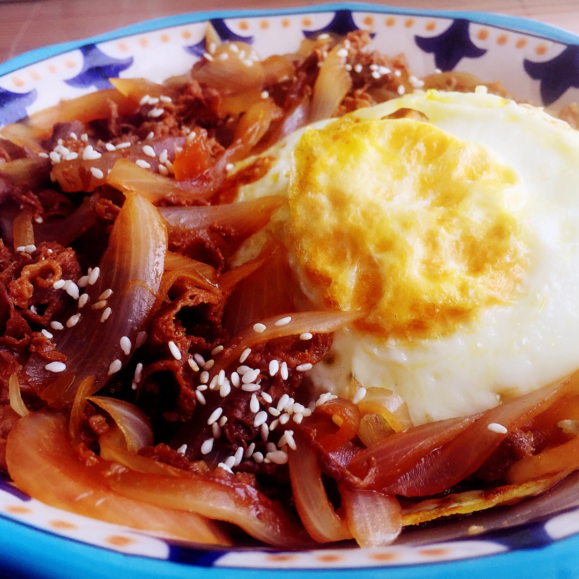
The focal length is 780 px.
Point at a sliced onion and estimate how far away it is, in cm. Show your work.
Pixel: (88, 483)
Edges: (8, 439), (229, 543)
Size in the image = √((229 - 8)² + (543 - 439)²) = 244 px
Real size ≈ 4.6 cm
Depth = focal length × real size / size in the image = 780 × 4.6 / 244 = 14.7 cm
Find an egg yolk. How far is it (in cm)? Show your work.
Pixel: (404, 224)
Edges: (291, 171), (520, 279)
Size in the image = √((520 - 291)² + (279 - 171)²) = 253 px
Real size ≈ 5.3 cm
Depth = focal length × real size / size in the image = 780 × 5.3 / 253 = 16.3 cm
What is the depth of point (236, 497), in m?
0.148
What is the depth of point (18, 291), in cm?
16.4
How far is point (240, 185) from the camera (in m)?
0.193
